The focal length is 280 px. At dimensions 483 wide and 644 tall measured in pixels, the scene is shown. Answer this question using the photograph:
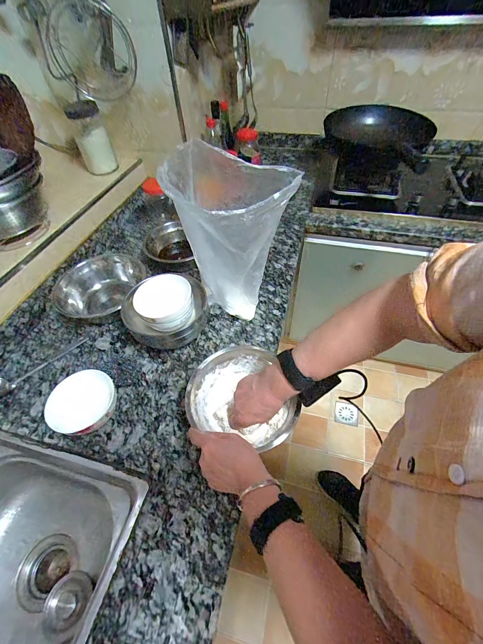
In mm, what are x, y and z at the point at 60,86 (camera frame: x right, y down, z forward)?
(-555, -723, 850)

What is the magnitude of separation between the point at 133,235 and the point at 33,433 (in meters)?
0.650

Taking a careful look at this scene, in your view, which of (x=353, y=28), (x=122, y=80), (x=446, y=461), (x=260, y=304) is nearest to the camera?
(x=446, y=461)

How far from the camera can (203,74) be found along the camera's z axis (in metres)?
0.940

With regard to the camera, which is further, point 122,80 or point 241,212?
point 122,80

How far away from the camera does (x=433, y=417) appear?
8.83 inches

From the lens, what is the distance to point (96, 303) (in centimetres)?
76.3

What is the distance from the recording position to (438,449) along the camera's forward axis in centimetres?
20.3

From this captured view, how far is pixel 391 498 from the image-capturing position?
0.854 ft

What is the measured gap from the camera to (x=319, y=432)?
1.252m

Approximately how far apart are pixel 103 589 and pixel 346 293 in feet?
3.425

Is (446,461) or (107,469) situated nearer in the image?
(446,461)

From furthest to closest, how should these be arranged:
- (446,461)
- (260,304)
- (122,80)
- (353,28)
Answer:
(353,28)
(122,80)
(260,304)
(446,461)

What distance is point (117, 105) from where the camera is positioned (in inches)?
33.99

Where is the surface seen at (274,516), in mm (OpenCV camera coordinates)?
(40, 233, 333)

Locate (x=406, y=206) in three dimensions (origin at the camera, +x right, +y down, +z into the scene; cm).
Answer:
(56.8, -39.6, 95.2)

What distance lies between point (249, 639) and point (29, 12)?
188.7 cm

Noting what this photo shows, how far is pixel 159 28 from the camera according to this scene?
0.730m

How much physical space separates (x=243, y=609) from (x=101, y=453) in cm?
85.9

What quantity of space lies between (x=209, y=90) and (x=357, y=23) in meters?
0.507

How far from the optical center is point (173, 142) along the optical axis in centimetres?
96.2

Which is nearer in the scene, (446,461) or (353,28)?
(446,461)

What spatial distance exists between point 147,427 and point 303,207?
34.16 inches
